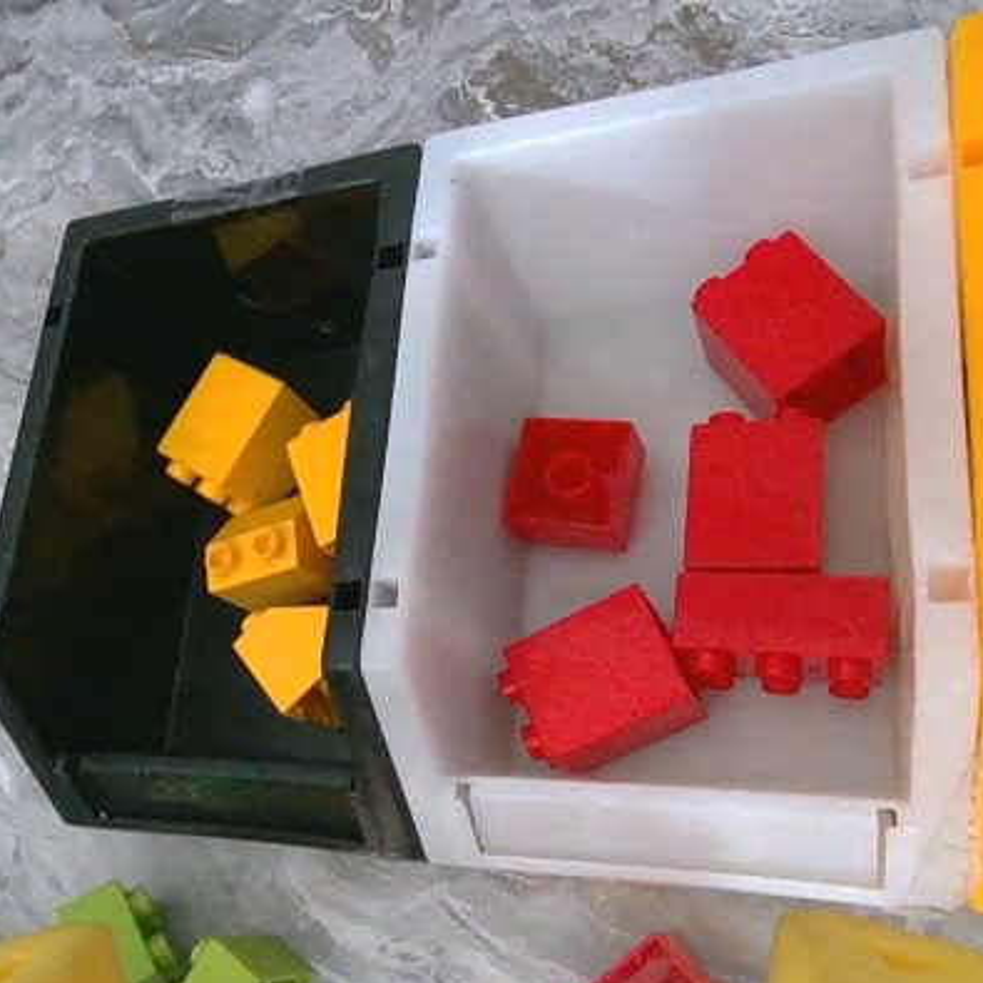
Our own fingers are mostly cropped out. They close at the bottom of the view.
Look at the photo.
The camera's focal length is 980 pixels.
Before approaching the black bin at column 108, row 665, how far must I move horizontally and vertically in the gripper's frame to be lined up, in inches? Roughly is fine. 4in left, 3in down
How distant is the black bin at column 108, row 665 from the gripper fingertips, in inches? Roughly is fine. 9in
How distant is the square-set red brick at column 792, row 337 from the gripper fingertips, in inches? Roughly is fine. 8in
